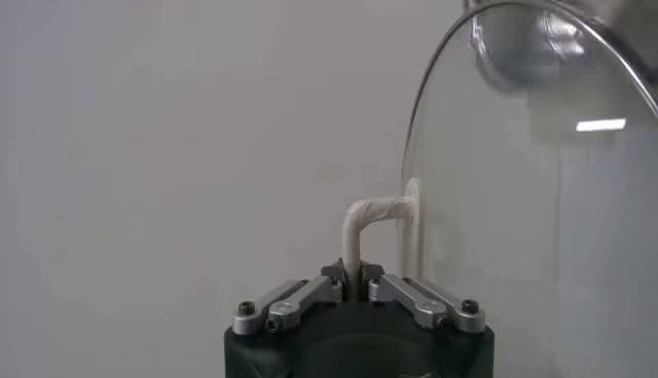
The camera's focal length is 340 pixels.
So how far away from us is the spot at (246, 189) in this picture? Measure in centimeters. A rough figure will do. Around 57 cm.
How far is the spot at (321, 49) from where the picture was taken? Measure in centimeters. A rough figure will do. Around 54 cm.
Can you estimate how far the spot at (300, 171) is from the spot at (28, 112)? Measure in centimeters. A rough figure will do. Around 48 cm.
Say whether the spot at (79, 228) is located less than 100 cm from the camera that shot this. Yes.
